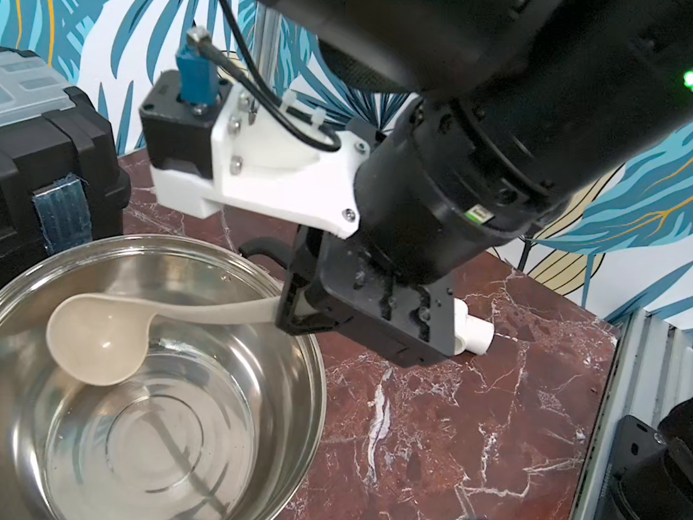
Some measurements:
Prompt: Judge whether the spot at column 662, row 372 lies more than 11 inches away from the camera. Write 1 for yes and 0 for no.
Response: 1

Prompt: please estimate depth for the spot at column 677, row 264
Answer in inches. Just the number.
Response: 26.5

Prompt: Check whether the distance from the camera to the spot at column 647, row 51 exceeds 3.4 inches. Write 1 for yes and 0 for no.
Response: 1

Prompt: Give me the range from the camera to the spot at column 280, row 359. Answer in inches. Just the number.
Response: 14.3

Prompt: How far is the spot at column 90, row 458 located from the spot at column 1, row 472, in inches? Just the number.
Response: 3.4

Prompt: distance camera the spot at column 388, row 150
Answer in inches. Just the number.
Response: 6.6

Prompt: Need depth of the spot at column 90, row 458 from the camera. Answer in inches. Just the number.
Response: 12.5

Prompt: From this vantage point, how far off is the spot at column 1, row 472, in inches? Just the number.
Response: 9.3

